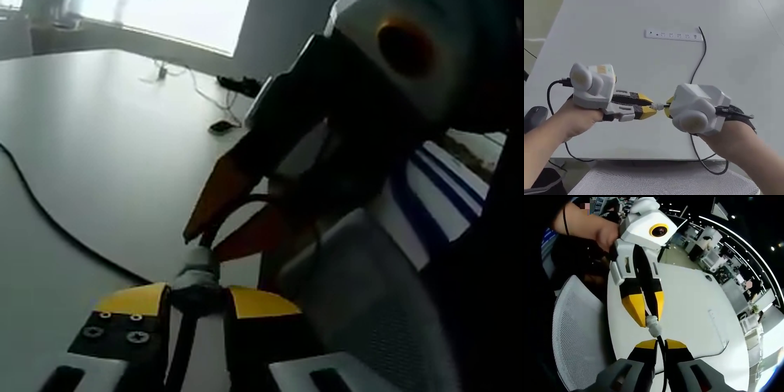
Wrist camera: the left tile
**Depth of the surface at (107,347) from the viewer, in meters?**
approx. 0.065 metres

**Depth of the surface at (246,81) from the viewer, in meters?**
approx. 1.704 metres

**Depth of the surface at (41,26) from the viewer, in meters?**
approx. 1.692 metres

